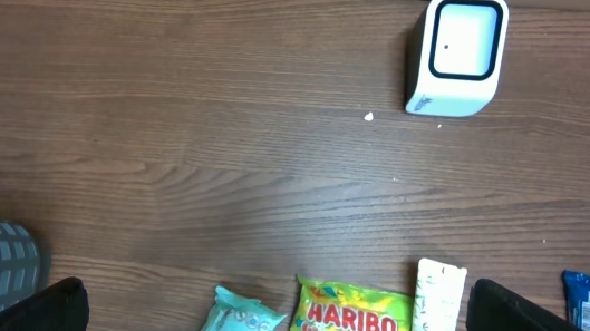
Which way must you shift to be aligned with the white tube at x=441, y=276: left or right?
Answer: Right
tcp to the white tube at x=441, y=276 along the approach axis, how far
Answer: 23.8 centimeters
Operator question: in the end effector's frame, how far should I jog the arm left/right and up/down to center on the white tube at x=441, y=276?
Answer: Right by 18.7 centimeters; down by 20.9 centimeters
